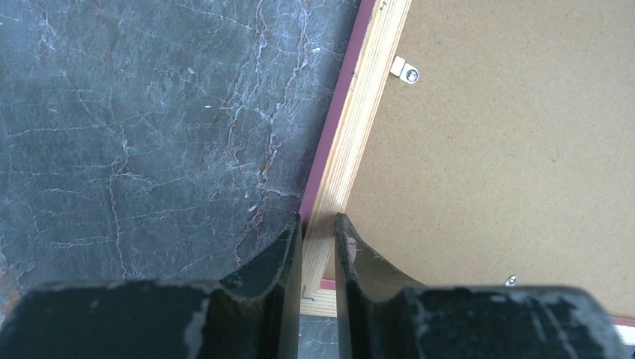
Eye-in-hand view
The depth gap between pixel 268,282 and the farther pixel 416,127 is 84 mm.
The distance between the lens and pixel 16,292 is 138 mm.
The camera is separated from pixel 132,306 by 33 mm.
The actual distance between pixel 16,292 and pixel 289,45 is close to 159 mm.
The z-distance from the camera to pixel 289,45 is 143 mm.
Measured from the camera, pixel 183,84 is 136 mm away.
